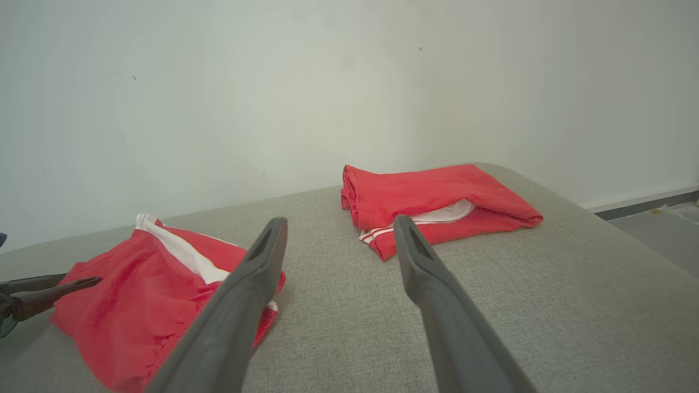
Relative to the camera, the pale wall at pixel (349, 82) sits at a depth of twenty-two inches.
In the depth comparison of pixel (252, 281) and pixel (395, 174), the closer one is pixel (252, 281).
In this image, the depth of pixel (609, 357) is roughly seven inches.
